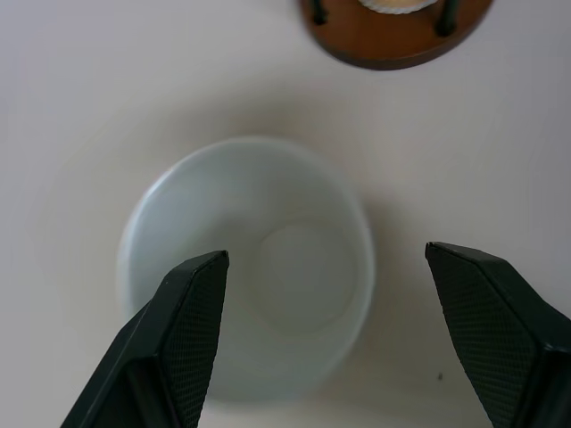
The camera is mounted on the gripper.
3D distance between the spot at <335, 53> and the spot at <484, 24>: 7.5 centimetres
more remote of the spot at <484, 24> and the spot at <128, 341>: the spot at <484, 24>
the spot at <316, 230> camera range: 16.2 centimetres
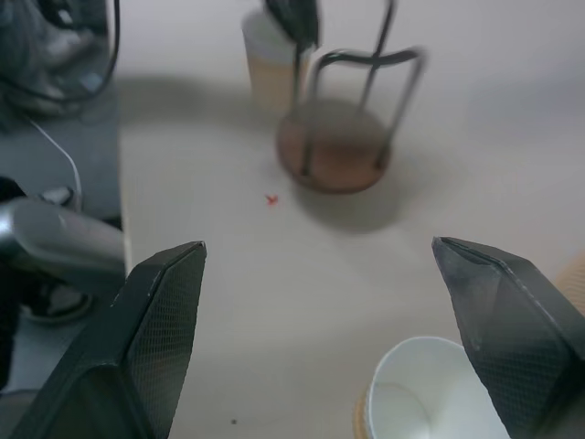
3D distance between the spot at <167, 260> and the spot at <530, 422>: 7.7 centimetres
more remote of the spot at <150, 315> and the spot at <191, 305>: the spot at <191, 305>
the spot at <530, 422> camera range: 6.5 centimetres
